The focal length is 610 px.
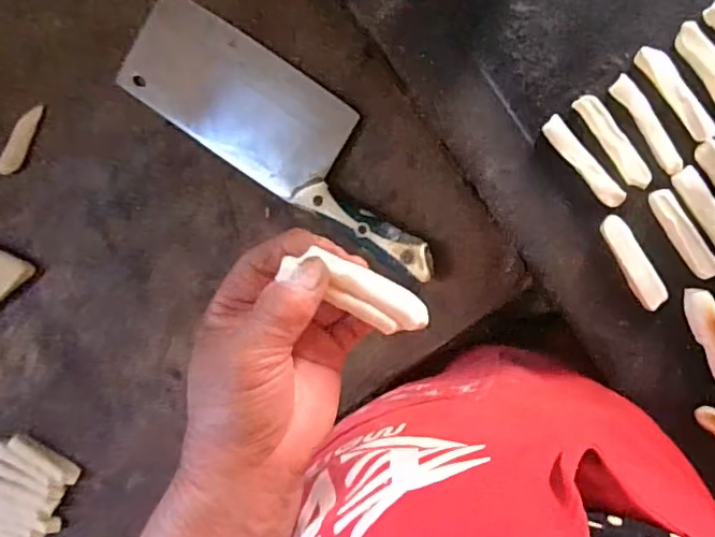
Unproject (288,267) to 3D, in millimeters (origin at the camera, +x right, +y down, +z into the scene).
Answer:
(-30, 1, 316)

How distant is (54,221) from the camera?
633 mm

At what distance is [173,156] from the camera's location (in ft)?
1.908

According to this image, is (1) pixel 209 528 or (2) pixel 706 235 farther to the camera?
(2) pixel 706 235

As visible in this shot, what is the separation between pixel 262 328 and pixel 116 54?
0.383 meters

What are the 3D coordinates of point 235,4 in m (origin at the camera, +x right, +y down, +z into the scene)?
(-0.091, -0.214, 0.549)

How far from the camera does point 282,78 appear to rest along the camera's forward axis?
21.17 inches

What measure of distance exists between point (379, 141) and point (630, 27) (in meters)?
0.210

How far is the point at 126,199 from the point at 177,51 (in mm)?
135

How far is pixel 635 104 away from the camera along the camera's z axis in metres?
0.394

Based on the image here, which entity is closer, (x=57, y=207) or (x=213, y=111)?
(x=213, y=111)

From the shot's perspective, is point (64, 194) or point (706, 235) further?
point (64, 194)

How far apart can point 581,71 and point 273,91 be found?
257mm

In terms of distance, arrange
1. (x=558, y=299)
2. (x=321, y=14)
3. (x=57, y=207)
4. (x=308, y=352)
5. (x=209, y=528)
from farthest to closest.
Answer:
(x=57, y=207) > (x=321, y=14) > (x=558, y=299) > (x=308, y=352) > (x=209, y=528)

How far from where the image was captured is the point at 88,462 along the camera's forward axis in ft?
2.091

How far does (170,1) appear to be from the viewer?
0.566 metres

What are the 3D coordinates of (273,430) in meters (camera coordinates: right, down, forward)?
(-0.036, 0.077, 0.303)

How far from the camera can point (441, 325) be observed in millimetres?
521

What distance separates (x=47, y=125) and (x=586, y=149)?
0.463 meters

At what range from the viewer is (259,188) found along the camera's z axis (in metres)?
0.555

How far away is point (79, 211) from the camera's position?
2.025 ft

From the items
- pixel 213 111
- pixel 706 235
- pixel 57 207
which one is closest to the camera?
pixel 706 235

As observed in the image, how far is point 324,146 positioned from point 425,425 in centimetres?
26.1
